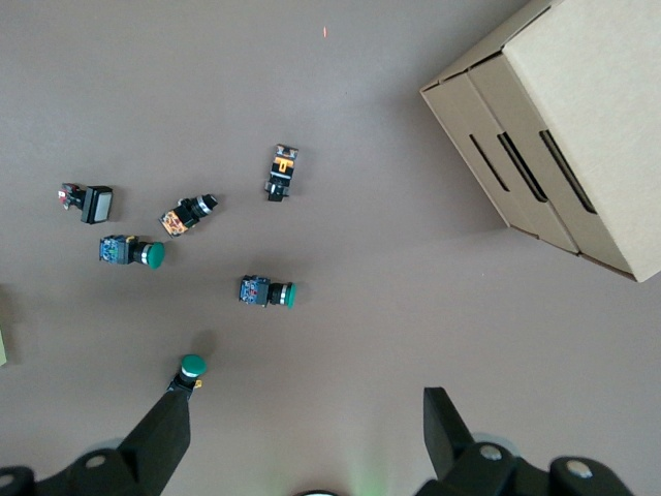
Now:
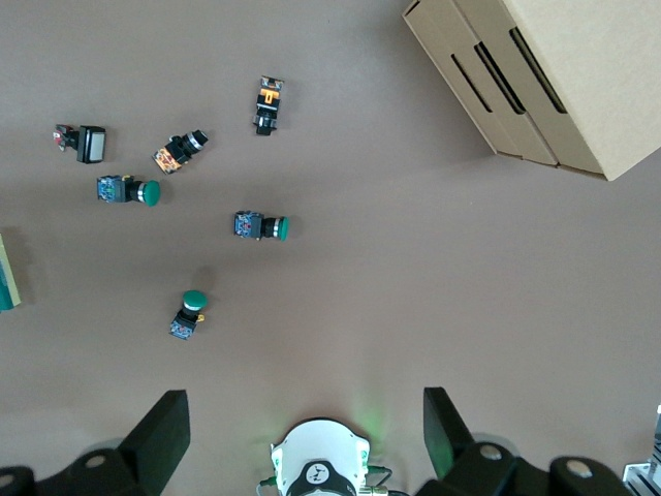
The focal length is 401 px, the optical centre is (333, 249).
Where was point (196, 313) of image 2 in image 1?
[194, 379]
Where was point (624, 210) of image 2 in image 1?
[635, 285]
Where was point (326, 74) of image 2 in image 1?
[342, 144]
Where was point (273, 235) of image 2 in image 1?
[279, 302]
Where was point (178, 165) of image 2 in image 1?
[185, 229]
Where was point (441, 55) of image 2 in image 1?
[459, 133]
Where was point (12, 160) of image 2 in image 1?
[13, 217]
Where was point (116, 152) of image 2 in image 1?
[122, 212]
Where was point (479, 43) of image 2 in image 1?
[503, 133]
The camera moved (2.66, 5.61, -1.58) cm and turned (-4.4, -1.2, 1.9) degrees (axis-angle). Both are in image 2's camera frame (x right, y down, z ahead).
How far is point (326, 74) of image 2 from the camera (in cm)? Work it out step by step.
Same point in image 1: (342, 144)
Lens distortion: small
With the camera's turn undone = (342, 144) rotated by (4.4, 1.2, -1.9) degrees = (347, 110)
Shift in y = 110 - 74 = 36 px
Pixels from centre = 110 - 249 = -139 px
Depth = (focal length * move down - pixels from centre * move ahead) / shift = (401 * 5.61 - (-139) * (-1.58)) / 36 = (2249.61 - 219.62) / 36 = 2029.99 / 36 = 56.4 cm
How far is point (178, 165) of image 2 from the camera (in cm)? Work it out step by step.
Same point in image 1: (185, 229)
Lens distortion: small
With the camera's turn undone = (185, 229) rotated by (4.4, 1.2, -1.9) degrees = (192, 203)
Shift in y = 203 - 165 = 38 px
Pixels from centre = 203 - 249 = -46 px
Depth = (focal length * move down - pixels from centre * move ahead) / shift = (401 * 5.61 - (-46) * (-1.58)) / 38 = (2249.61 - 72.68) / 38 = 2176.93 / 38 = 57.3 cm
